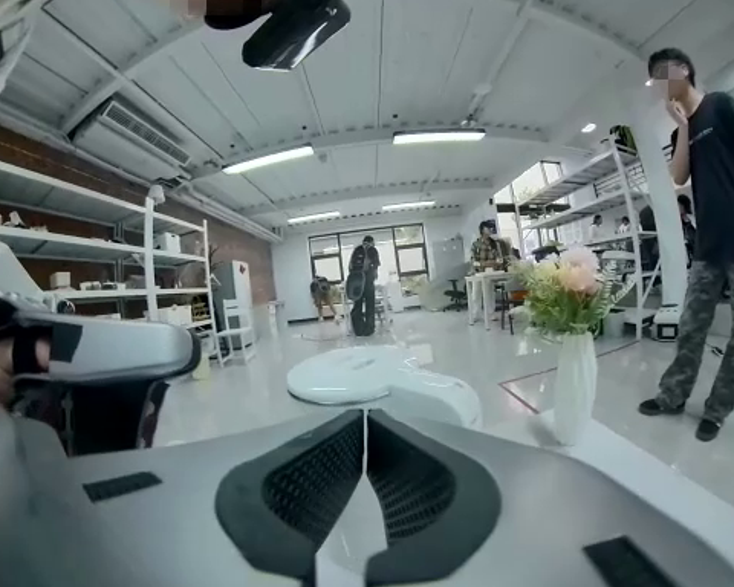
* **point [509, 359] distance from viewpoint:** 8.8ft
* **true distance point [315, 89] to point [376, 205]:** 14.5ft
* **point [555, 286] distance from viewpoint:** 1.4ft
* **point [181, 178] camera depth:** 12.3ft
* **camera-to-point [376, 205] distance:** 23.4ft
